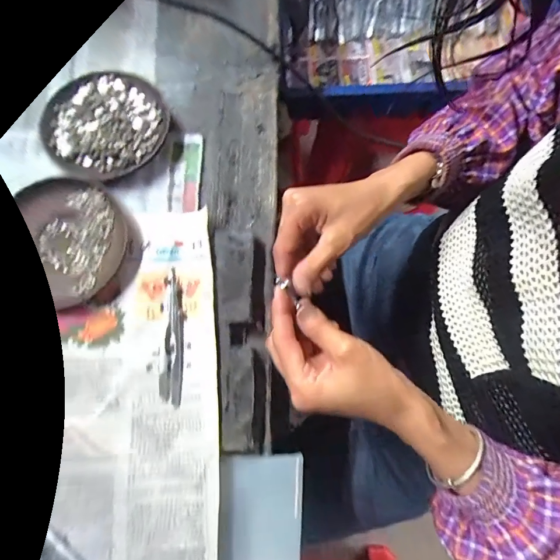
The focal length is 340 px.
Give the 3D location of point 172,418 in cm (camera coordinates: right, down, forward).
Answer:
(-8.8, 11.4, 28.0)

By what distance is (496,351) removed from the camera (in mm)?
290

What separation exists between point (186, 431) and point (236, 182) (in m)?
0.226

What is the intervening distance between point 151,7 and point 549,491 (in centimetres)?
52.6

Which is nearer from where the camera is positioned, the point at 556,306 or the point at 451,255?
the point at 556,306

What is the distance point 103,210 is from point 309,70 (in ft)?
1.343

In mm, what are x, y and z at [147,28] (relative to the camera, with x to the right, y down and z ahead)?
(-139, -264, 359)

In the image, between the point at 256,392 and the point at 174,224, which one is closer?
the point at 256,392

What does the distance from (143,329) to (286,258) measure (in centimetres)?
13.8

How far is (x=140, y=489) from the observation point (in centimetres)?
26.6

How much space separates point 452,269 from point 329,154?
35.6cm

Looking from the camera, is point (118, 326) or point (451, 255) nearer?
point (118, 326)

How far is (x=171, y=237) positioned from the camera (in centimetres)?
31.4

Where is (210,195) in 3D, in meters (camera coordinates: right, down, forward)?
(-0.066, -0.080, 0.325)

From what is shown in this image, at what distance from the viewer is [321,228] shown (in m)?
0.272

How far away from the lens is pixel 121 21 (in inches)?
13.91

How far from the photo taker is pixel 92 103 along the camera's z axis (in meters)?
0.324

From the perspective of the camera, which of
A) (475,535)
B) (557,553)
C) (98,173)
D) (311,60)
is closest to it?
(557,553)

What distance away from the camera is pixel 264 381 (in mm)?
287

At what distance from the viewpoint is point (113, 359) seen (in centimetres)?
28.8

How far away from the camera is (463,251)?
0.314 meters

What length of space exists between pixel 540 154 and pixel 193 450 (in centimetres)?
35.0

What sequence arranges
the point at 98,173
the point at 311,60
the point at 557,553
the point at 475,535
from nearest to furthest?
the point at 557,553 < the point at 475,535 < the point at 98,173 < the point at 311,60
